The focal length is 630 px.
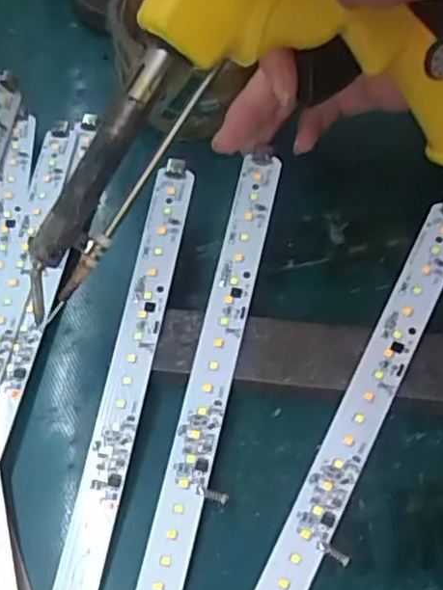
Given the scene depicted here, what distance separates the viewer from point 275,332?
10.73 inches

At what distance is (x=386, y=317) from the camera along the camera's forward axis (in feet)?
0.881

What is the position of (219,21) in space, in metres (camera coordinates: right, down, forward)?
(-0.002, -0.087, 0.218)

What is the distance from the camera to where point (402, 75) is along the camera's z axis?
0.873 ft

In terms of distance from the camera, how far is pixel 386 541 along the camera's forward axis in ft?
0.795

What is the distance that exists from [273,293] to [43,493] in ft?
0.451

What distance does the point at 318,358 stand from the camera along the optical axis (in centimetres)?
26.6

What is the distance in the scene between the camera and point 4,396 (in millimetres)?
261

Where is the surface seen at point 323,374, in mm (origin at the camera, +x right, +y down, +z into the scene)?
(42, 35, 262)

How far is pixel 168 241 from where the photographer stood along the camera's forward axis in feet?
0.933

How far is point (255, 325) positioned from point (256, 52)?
106mm

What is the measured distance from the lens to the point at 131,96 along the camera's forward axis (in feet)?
0.733

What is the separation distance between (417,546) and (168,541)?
0.097 m

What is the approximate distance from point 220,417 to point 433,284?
10.5 cm

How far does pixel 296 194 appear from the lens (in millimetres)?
316

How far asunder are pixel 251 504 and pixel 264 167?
0.492ft

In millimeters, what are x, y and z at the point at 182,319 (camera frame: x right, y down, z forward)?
(-18, 13, 275)
